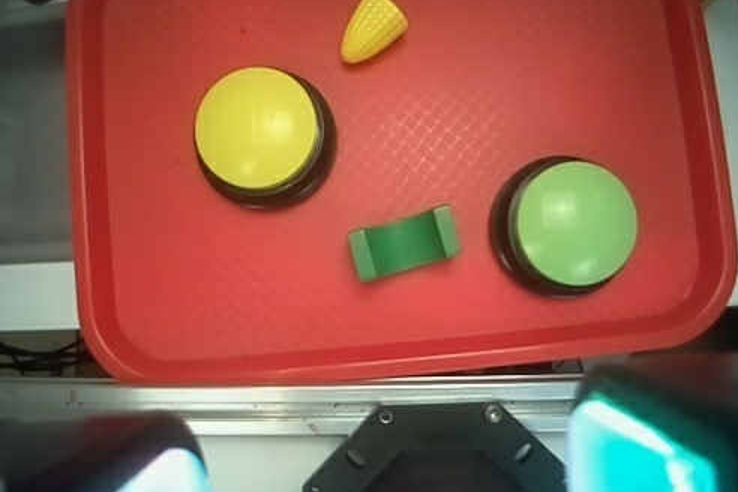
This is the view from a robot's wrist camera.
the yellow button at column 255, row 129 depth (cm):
27.9
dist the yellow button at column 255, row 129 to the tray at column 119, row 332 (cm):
14.8
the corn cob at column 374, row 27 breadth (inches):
1.1
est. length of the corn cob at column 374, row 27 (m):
0.044
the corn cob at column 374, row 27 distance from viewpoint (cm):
29.4
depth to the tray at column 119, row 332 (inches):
11.6
